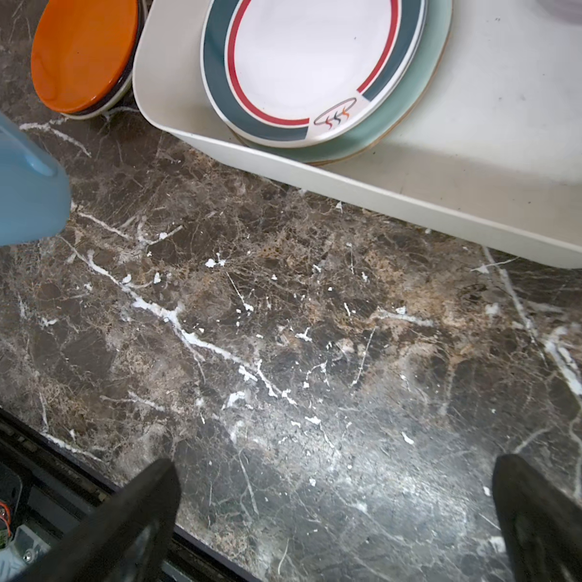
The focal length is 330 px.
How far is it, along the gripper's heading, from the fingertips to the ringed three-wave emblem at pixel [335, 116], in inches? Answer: about 8.1 inches
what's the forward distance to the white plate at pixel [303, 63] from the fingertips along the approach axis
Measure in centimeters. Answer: about 24.4 centimeters
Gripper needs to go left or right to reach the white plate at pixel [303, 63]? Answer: left
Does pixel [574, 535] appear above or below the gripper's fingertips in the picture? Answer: below
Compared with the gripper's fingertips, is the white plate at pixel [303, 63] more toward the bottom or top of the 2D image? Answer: top
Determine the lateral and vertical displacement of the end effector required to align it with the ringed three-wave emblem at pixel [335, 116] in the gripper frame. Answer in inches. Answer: right: 0.1 inches / up: 3.3 inches
